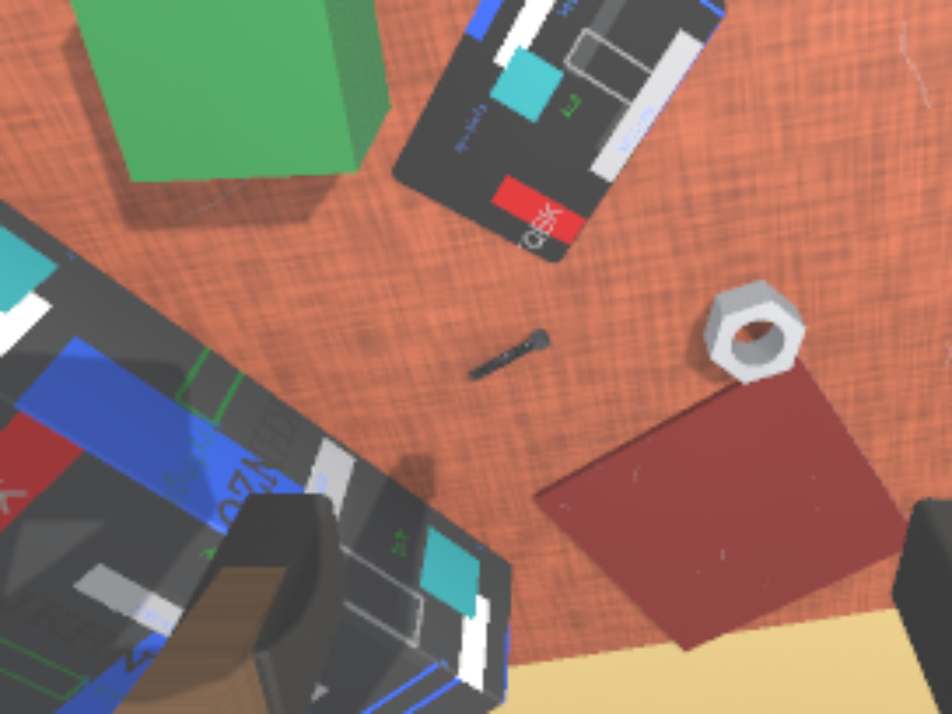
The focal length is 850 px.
With 4.5 centimetres more along my pointing direction, would I still be short of the box at column 12, row 484?
Options: Yes | No
Yes
how to center the jaws on the block at column 232, row 40? left or right, up or down, how much
Options: right: 7.4 centimetres; down: 3.4 centimetres | right: 7.4 centimetres; up: 3.4 centimetres | left: 7.4 centimetres; up: 3.4 centimetres | left: 7.4 centimetres; down: 3.4 centimetres
left: 7.4 centimetres; up: 3.4 centimetres
the bolt at column 512, row 355 or the tile at column 729, row 509 closer to fingers
Options: the tile | the bolt
the bolt
